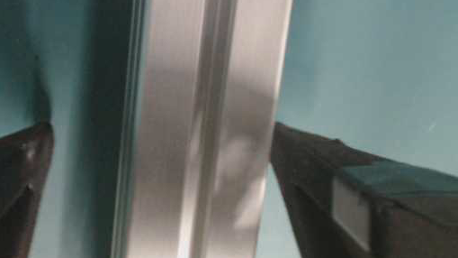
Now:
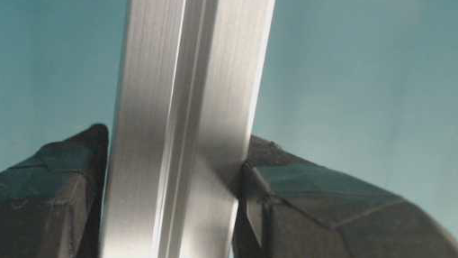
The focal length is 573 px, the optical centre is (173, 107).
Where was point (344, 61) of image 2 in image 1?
[444, 101]
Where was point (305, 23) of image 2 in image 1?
[376, 13]
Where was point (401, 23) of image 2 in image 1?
out of view
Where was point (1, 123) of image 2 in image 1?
out of view
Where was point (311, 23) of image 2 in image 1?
[388, 16]
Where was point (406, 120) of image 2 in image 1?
out of view
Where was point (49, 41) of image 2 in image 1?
out of view
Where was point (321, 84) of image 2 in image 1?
[396, 144]
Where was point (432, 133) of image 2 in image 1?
out of view
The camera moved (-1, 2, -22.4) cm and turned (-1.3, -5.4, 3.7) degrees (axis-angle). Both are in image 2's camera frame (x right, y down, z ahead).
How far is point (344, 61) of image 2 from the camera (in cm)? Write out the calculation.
In image 1: (444, 101)
Lens distortion: small
With the camera's turn undone = (444, 101) rotated by (1.3, 5.4, -3.7) degrees = (512, 67)
Parallax in x = 512 - 344 = 168 px
Pixels from centre = 512 - 173 = 339 px
Depth = (focal length * move right - pixels from centre * move ahead) / parallax = (573 * (-1) - 339 * (-22.4)) / 168 = (-573 - (-7593.6)) / 168 = 7020.6 / 168 = 41.8 cm
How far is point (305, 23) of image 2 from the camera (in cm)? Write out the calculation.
In image 1: (376, 13)
Lens distortion: small
With the camera's turn undone = (376, 13) rotated by (1.3, 5.4, -3.7) degrees = (433, -20)
Parallax in x = 433 - 305 = 128 px
Pixels from centre = 433 - 173 = 260 px
Depth = (focal length * move right - pixels from centre * move ahead) / parallax = (573 * (-1) - 260 * (-22.4)) / 128 = (-573 - (-5824)) / 128 = 5251 / 128 = 41.0 cm
